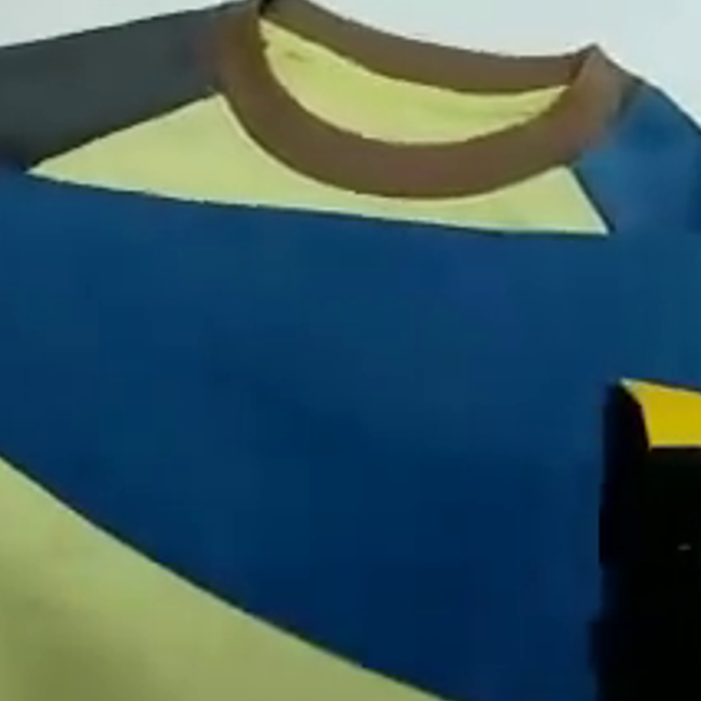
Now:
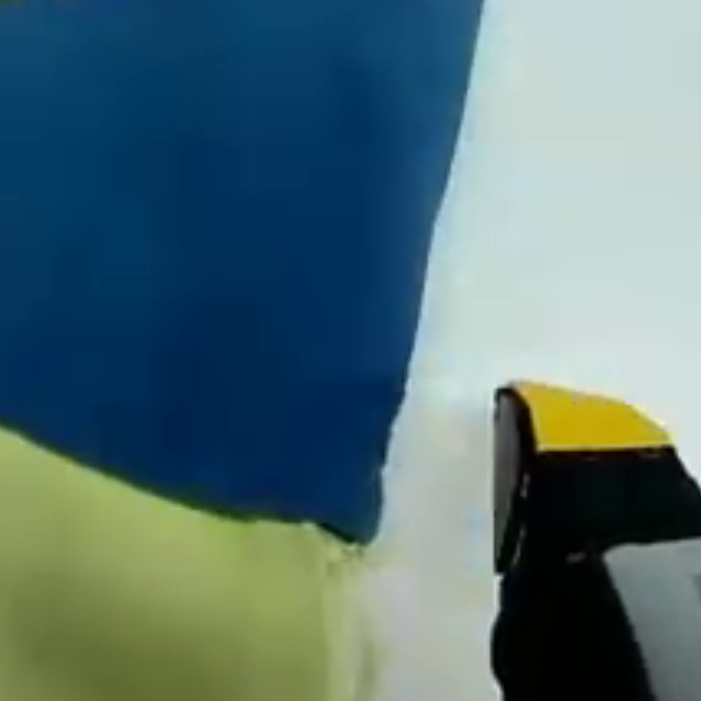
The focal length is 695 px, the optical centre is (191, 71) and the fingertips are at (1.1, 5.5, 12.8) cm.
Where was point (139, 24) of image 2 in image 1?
[614, 294]
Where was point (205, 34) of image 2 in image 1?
[679, 315]
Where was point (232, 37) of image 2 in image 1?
out of view
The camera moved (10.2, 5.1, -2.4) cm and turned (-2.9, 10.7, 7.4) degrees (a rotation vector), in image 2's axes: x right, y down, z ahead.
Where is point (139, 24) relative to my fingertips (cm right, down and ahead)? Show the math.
In image 1: (614, 294)
Lens distortion: too large to triangulate
Depth ≈ 19.6 cm
Right of the camera = (x - centre x) × depth / focal length = (139 - 191) × 19.6 / 695 = -1.5 cm
Down from the camera = (y - centre y) × depth / focal length = (24 - 71) × 19.6 / 695 = -1.3 cm
From the fingertips = (right, down, depth) - fingertips = (-1.5, -1.3, 19.6) - (1.1, 5.5, 12.8) = (-2.6, -6.8, 6.8) cm
Between the fingers? no
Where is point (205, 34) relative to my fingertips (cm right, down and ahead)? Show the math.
In image 1: (679, 315)
Lens distortion: too large to triangulate
Depth ≈ 18.9 cm
Right of the camera = (x - centre x) × depth / focal length = (205 - 191) × 18.9 / 695 = 0.4 cm
Down from the camera = (y - centre y) × depth / focal length = (34 - 71) × 18.9 / 695 = -1.0 cm
From the fingertips = (right, down, depth) - fingertips = (0.4, -1.0, 18.9) - (1.1, 5.5, 12.8) = (-0.7, -6.5, 6.1) cm
Between the fingers? no
